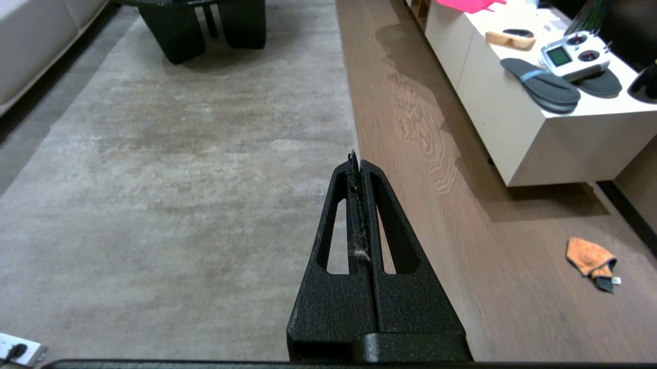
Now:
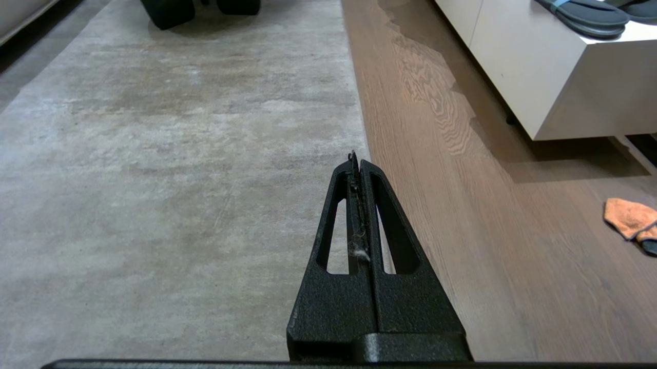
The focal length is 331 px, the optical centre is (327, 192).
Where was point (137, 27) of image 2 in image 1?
[152, 61]
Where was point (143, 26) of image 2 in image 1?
[157, 60]
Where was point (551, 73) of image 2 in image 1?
[520, 133]
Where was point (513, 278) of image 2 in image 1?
[485, 311]
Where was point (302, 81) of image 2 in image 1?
[305, 120]
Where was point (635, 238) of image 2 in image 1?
[590, 274]
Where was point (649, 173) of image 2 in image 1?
[608, 213]
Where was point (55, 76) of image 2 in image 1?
[81, 113]
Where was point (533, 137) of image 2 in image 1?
[507, 183]
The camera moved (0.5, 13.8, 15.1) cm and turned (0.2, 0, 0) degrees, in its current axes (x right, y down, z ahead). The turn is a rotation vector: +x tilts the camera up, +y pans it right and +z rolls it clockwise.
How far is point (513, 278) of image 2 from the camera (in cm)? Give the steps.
In image 1: (485, 311)
Lens distortion: small
Corrected for the turn = (485, 311) rotated by (-0.2, 0, 0) degrees = (485, 312)
Disparity in y = 312 − 278 = 34 px
Pixels from centre = 312 − 192 = 120 px
Depth = (focal length × move down − pixels from centre × move ahead) / disparity = (331 × 13.8 − 120 × 15.1) / 34 = (4567.8 − 1812) / 34 = 2755.8 / 34 = 81.1 cm
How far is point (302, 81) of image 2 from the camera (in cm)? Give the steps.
In image 1: (305, 120)
Lens distortion: small
Corrected for the turn = (305, 120) rotated by (-0.2, 0, 0) degrees = (305, 121)
Disparity in y = 121 − 81 = 40 px
Pixels from centre = 121 − 192 = -71 px
Depth = (focal length × move down − pixels from centre × move ahead) / disparity = (331 × 13.8 − (-71) × 15.1) / 40 = (4567.8 − (-1072.1)) / 40 = 5639.9 / 40 = 141.0 cm
